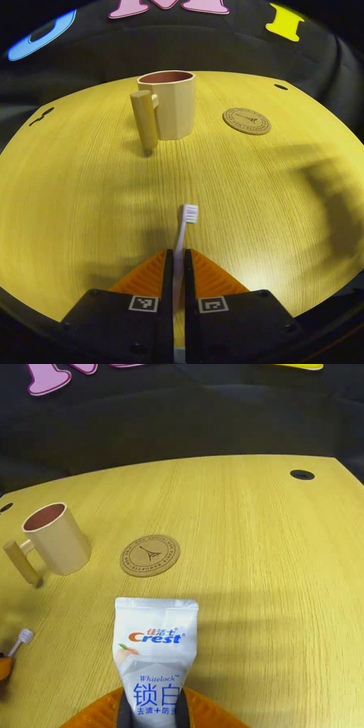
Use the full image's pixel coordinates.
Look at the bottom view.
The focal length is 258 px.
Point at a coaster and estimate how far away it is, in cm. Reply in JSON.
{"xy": [150, 555], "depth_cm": 38.2}
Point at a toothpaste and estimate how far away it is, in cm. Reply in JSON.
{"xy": [154, 661], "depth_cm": 12.8}
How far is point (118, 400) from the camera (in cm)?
45.8
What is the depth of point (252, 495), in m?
0.430
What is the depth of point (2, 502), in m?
0.782
